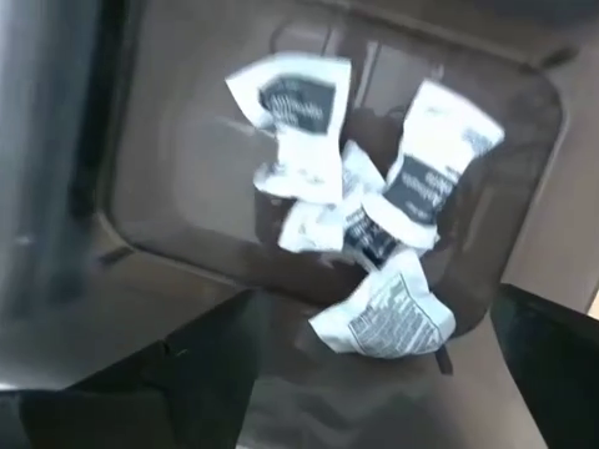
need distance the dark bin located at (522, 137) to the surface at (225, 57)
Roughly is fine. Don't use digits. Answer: One hundred twenty millimetres
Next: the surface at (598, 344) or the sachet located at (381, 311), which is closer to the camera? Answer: The surface at (598, 344)
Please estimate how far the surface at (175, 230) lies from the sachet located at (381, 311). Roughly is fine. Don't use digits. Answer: Ninety-four millimetres
